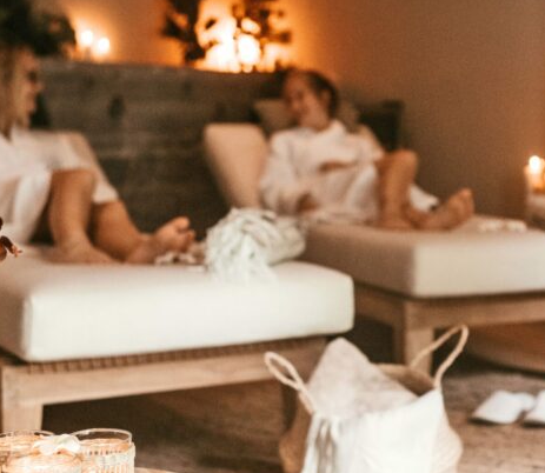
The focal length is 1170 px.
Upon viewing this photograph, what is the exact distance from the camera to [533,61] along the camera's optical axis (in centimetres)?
559

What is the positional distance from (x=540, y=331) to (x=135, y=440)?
6.76ft

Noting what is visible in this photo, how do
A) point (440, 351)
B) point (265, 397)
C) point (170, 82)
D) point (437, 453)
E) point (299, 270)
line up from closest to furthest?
point (437, 453) < point (299, 270) < point (265, 397) < point (440, 351) < point (170, 82)

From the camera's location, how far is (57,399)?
253cm

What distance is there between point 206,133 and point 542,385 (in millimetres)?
1652

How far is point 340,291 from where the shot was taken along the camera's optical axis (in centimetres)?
282

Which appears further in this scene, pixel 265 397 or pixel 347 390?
pixel 265 397

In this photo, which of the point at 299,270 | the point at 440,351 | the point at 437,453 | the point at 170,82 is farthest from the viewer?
the point at 170,82

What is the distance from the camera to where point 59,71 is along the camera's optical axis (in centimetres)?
470

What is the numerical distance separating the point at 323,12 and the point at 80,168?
131 inches

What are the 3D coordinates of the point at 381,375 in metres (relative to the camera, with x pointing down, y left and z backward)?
(0.31, -0.24, -2.59)

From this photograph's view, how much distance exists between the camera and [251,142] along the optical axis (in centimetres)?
455

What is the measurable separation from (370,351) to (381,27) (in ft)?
8.66

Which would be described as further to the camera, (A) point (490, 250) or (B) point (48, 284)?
(A) point (490, 250)

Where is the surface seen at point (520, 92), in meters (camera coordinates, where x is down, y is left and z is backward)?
(-0.70, -1.21, -5.65)

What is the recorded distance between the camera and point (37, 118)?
476cm

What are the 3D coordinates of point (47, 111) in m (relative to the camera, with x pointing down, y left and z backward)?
(-0.50, 0.89, -4.70)

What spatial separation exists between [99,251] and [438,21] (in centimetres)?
322

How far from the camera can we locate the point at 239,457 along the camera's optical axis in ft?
9.18

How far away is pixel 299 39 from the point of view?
6.59 metres

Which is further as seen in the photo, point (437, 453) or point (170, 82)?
point (170, 82)

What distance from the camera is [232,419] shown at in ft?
10.3

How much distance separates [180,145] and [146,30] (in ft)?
5.11
